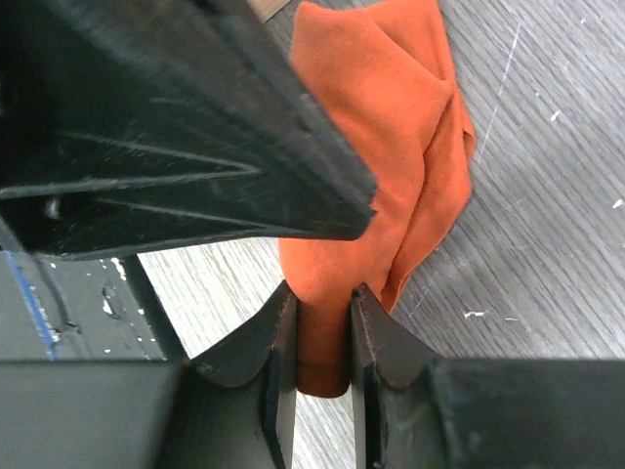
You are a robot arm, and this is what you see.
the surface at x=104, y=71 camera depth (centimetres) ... 6.9
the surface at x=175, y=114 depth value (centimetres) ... 7.6
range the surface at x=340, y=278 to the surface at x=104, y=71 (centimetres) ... 7.6
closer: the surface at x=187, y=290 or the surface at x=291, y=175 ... surface at x=291, y=175
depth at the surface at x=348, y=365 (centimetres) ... 12.4
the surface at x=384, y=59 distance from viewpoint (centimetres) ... 12.5
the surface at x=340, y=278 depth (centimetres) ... 12.0
